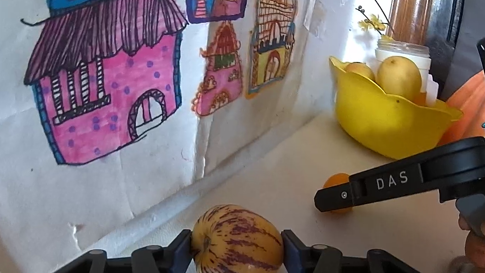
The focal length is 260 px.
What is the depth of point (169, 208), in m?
0.18
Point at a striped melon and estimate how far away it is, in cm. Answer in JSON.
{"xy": [238, 250], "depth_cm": 11.6}
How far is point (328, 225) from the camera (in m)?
0.21
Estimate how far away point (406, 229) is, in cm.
21.3
